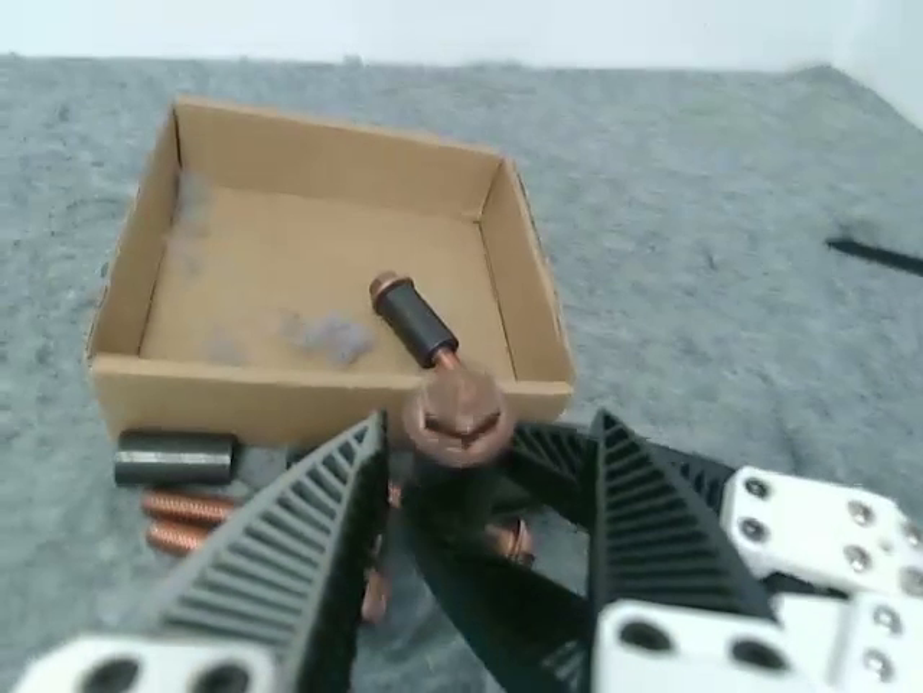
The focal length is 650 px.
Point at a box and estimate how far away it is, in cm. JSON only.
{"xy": [309, 208], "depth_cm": 34.0}
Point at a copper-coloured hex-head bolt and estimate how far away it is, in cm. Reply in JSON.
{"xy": [209, 511], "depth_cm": 21.4}
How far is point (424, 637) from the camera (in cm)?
21.2
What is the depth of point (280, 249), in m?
0.32
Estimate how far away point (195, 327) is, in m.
0.27
